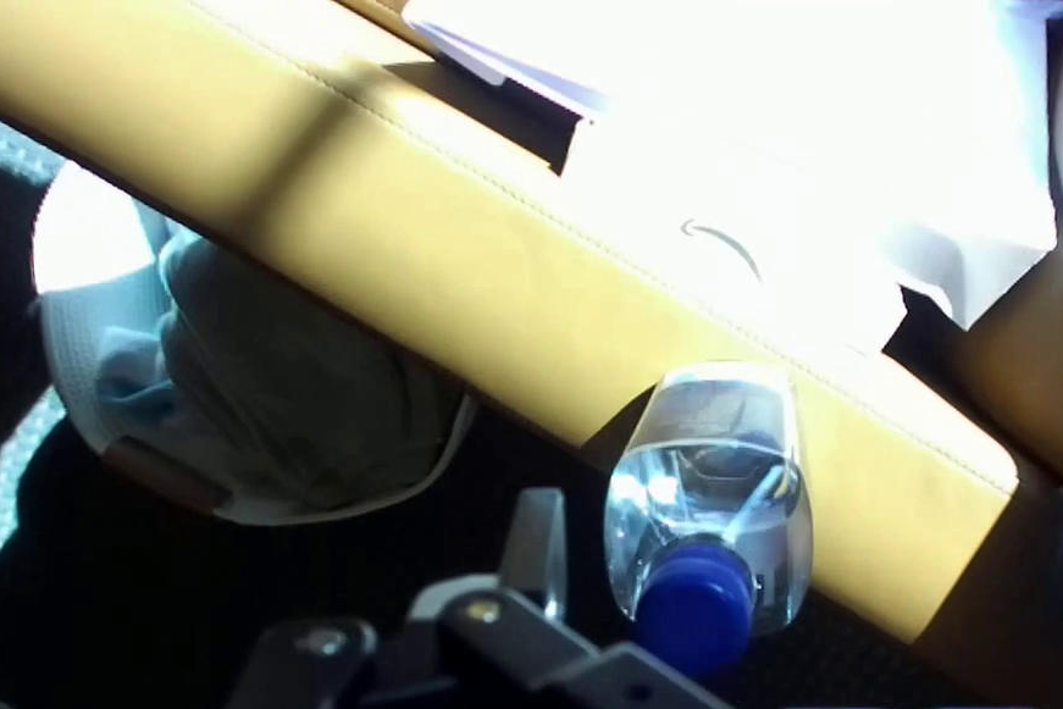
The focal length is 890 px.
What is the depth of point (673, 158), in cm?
41.0
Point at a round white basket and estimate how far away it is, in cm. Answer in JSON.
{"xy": [261, 392], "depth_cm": 79.1}
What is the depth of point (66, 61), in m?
0.37
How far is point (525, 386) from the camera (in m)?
0.39
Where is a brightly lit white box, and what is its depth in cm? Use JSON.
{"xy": [810, 159], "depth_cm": 41.8}
